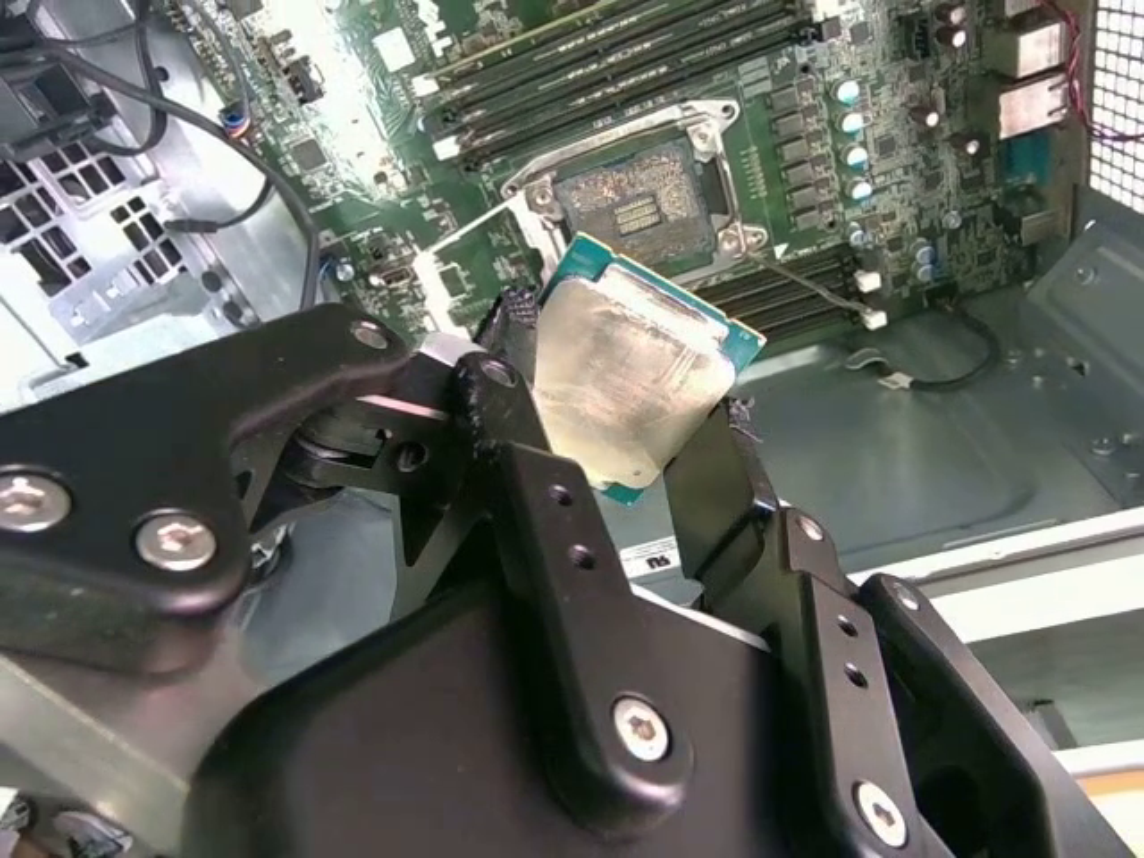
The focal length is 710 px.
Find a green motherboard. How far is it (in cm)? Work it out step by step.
Location: (724, 138)
Opposite edges: (281, 169), (1046, 169)
Apparent size = 1046 - 281 = 765 px
Actual size: about 31.6 cm
Depth = focal length * actual size / apparent size = 710 * 31.6 / 765 = 29.3 cm
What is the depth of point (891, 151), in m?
0.290
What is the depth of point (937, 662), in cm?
9.9
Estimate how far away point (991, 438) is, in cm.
26.3
